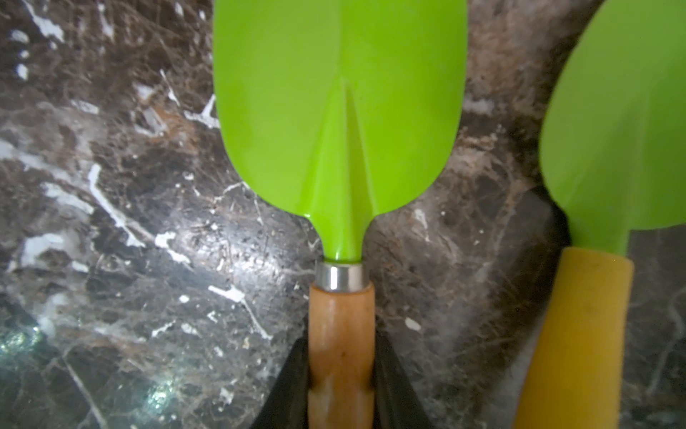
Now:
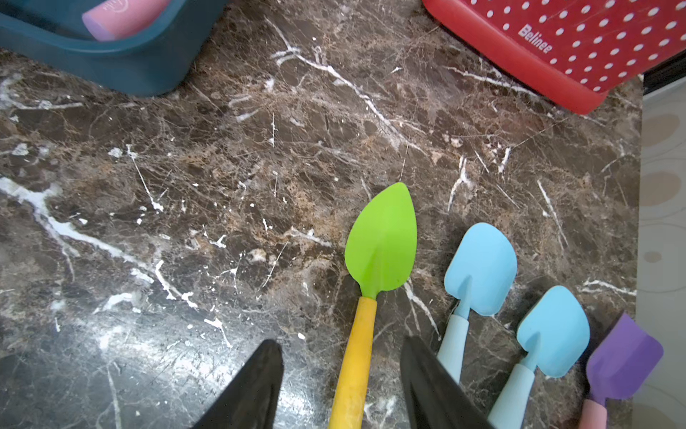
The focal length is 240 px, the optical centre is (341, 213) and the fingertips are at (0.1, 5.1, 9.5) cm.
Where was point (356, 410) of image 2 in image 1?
out of view
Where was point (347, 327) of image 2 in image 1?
[521, 311]
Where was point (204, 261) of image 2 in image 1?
[183, 163]
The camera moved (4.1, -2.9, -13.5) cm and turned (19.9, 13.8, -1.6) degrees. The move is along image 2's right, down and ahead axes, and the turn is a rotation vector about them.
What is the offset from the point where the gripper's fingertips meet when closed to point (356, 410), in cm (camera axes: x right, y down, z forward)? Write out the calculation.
In image 1: out of view, so can't triangulate
Depth by eye ≈ 18.3 cm
Right of the camera ≈ 1.1 cm
Down from the camera ≈ 14.0 cm
From the fingertips = (right, down, depth) − fingertips = (1.1, 14.0, 18.3) − (0.1, 5.1, 9.5) = (1.0, 8.9, 8.8) cm
Would the fingertips close on that exact spot? no
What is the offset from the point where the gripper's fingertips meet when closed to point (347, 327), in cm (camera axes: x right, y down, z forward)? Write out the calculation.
In image 1: (521, 311)
Lens distortion: small
With the camera's turn undone = (521, 311) rotated by (-19.9, -13.8, 1.6) degrees = (467, 408)
Parallax in x = 467 − 347 = 120 px
Pixels from centre = 467 − 341 = 126 px
Depth = (focal length × move right − pixels from centre × move ahead) ÷ parallax = (240 × 4.1 − 126 × (-13.5)) ÷ 120 = (984 − (-1701)) ÷ 120 = 2685 ÷ 120 = 22.4 cm
Right of the camera ≈ 0.5 cm
Down from the camera ≈ 9.9 cm
From the fingertips = (right, down, depth) − fingertips = (0.5, 9.9, 22.4) − (0.1, 5.1, 9.5) = (0.4, 4.8, 12.9) cm
Would the fingertips close on that exact spot? no
